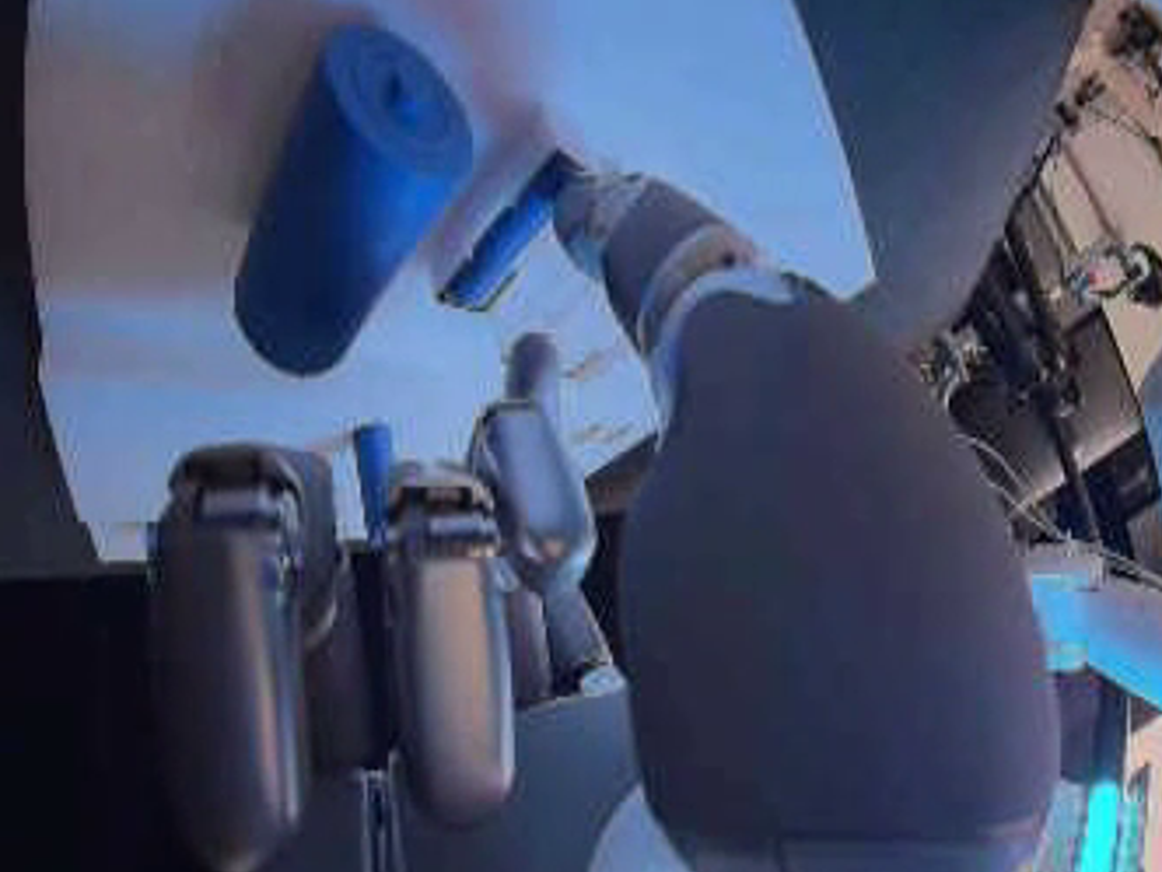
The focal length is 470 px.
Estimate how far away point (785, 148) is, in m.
0.159
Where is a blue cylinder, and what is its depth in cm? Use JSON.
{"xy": [376, 152], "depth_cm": 6.7}
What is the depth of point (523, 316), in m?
0.169
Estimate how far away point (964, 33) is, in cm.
13.6
